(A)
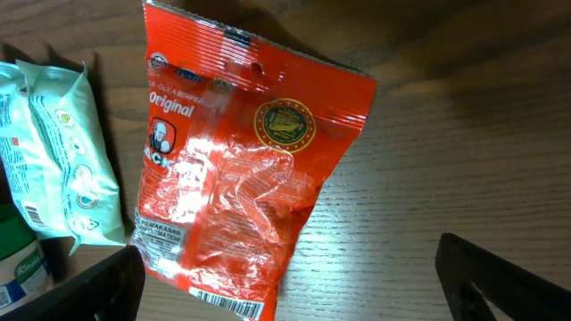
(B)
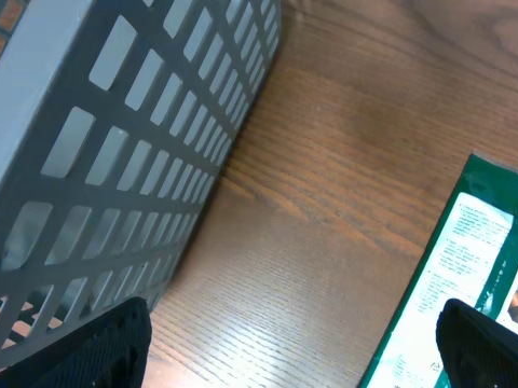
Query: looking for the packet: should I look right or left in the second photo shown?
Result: right
